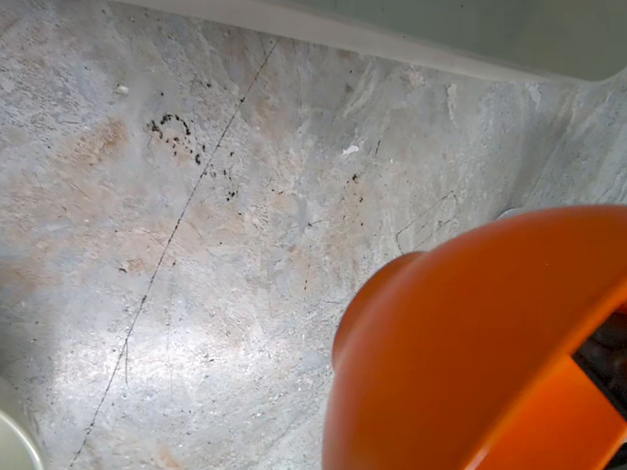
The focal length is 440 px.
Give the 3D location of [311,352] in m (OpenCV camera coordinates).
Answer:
(-0.003, 0.075, 0.297)

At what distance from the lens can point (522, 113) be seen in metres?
0.34

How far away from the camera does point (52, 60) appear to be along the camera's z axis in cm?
19.4

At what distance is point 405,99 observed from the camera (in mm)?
287

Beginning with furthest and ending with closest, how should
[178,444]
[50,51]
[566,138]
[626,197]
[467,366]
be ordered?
[626,197] → [566,138] → [178,444] → [50,51] → [467,366]

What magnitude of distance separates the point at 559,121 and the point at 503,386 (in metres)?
0.35

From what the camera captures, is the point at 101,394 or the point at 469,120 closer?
the point at 101,394

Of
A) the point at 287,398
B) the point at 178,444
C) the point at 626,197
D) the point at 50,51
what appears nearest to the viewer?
the point at 50,51

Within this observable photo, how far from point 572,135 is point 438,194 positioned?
13.4 cm

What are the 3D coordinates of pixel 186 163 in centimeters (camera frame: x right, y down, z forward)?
(-6.8, -3.4, 23.1)

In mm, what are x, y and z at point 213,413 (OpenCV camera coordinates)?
(-65, 107, 271)

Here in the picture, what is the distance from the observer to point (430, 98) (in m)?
0.30

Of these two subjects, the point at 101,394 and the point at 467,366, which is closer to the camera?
the point at 467,366

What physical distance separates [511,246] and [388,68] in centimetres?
21.2

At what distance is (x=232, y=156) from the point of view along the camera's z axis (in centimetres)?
24.2

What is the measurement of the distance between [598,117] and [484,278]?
1.202 feet

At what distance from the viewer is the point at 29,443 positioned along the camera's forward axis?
0.535ft

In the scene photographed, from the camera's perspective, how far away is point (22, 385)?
0.704ft

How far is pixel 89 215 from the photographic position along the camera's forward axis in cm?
21.3

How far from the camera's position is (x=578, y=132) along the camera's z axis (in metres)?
0.37

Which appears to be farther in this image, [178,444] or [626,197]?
[626,197]

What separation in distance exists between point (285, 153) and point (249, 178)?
25 millimetres

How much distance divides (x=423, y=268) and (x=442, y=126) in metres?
0.23
